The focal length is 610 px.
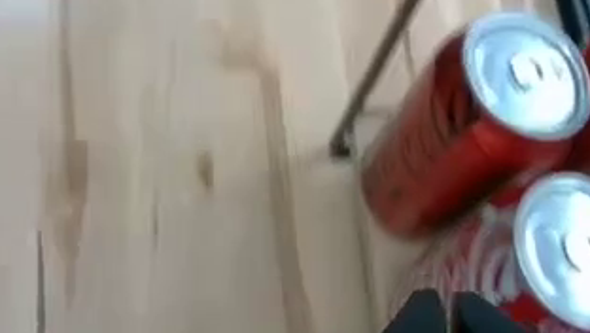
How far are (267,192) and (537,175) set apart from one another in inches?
6.94

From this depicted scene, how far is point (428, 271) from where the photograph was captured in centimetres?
25.2

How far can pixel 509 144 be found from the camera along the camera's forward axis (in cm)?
21.8

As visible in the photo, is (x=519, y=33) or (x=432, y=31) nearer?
(x=519, y=33)

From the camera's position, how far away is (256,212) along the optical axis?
0.36 m

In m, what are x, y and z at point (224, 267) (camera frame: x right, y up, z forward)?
(-0.038, -0.056, 0.346)

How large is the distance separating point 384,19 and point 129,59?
0.17 m

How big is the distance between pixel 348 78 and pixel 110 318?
0.671ft

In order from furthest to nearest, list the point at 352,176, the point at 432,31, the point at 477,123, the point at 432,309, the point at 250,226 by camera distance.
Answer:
the point at 432,31 → the point at 352,176 → the point at 250,226 → the point at 477,123 → the point at 432,309

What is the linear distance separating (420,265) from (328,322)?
9.4 centimetres

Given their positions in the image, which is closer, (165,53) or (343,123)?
(343,123)

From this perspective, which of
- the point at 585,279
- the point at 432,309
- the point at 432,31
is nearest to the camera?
the point at 432,309

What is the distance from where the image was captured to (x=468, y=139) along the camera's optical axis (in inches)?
8.84

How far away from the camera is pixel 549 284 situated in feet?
0.62

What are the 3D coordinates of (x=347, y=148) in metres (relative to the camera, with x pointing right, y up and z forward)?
(0.033, 0.011, 0.385)

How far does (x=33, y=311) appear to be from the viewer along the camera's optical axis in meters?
0.32

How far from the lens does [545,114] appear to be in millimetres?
219

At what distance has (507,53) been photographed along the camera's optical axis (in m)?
0.23

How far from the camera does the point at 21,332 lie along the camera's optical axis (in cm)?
31.6

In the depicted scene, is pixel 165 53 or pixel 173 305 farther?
pixel 165 53

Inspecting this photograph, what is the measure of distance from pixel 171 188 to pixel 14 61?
4.29 inches

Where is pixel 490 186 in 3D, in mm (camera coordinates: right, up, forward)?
(77, -7, 237)

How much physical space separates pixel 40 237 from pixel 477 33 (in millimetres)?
239
